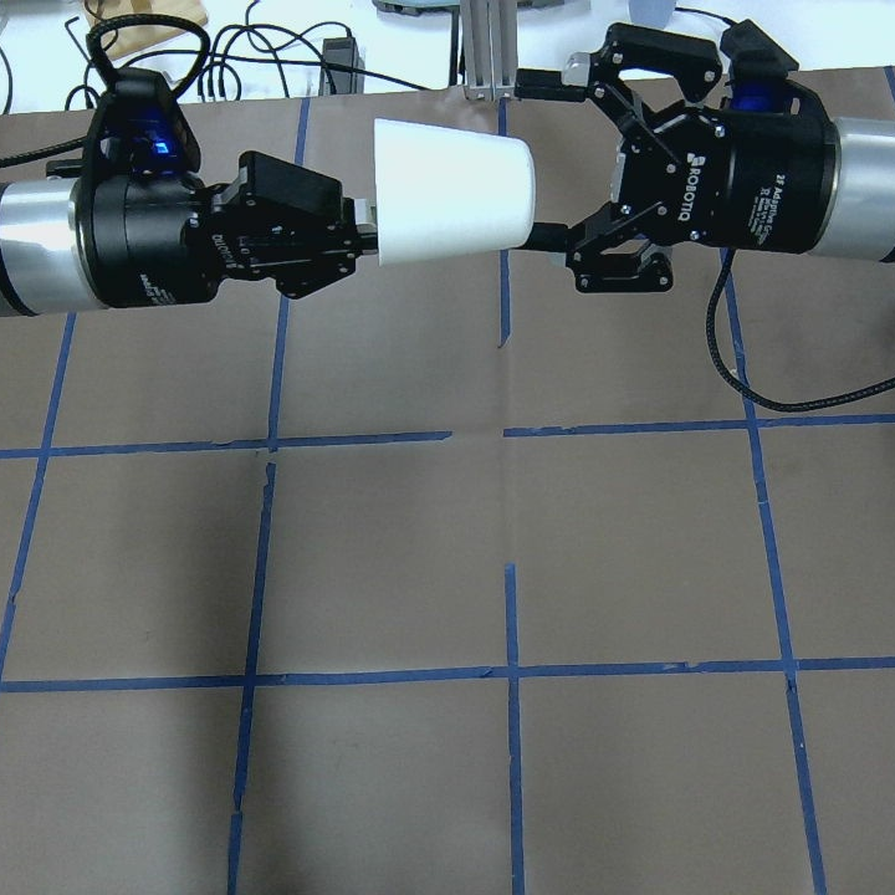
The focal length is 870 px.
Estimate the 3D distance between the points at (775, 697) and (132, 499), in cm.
64.4
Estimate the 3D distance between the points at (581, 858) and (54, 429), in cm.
67.1
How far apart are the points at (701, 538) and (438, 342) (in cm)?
34.4
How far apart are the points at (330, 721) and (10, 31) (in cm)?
115.0
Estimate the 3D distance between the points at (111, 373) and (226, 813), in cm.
47.7
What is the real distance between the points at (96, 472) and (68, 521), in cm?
5.6
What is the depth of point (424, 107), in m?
1.074
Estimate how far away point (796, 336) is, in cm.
91.1
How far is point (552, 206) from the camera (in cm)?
99.7
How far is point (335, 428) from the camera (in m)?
0.901
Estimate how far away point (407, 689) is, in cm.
78.0
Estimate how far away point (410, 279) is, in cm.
96.4
